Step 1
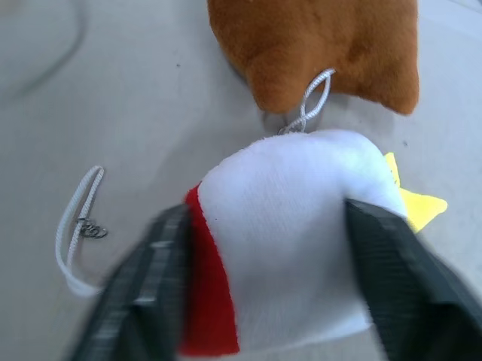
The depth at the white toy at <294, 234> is 9 cm.
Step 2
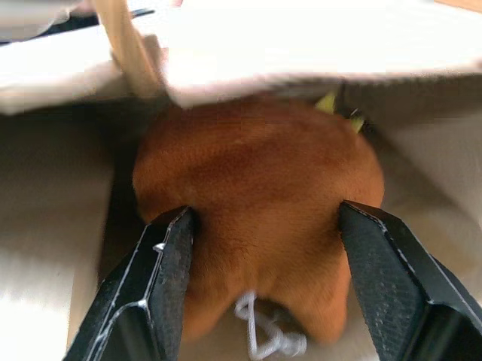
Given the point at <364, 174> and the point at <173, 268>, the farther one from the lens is the point at <364, 174>.
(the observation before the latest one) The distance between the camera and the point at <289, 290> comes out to 9 cm.
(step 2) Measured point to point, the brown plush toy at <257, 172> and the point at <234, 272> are 3 cm apart.
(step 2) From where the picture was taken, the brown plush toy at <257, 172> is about 9 cm away.
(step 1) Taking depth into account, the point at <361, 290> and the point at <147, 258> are 6 cm apart.
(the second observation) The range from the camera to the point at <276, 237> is 9 cm.
